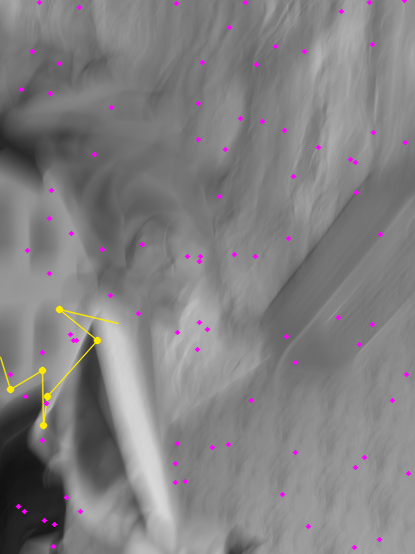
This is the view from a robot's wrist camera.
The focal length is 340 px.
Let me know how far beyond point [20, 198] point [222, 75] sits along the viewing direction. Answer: 0.263 meters.
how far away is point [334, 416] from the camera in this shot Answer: 0.678 meters.
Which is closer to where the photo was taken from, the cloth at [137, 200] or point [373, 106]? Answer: The cloth at [137, 200].
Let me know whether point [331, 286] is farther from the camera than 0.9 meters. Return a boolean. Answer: False
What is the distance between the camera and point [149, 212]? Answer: 0.313 meters.
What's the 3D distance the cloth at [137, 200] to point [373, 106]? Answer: 0.334 meters.
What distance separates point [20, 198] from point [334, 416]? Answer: 0.741 meters.
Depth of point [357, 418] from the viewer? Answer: 0.664 meters.
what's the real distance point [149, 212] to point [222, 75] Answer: 0.149 meters.
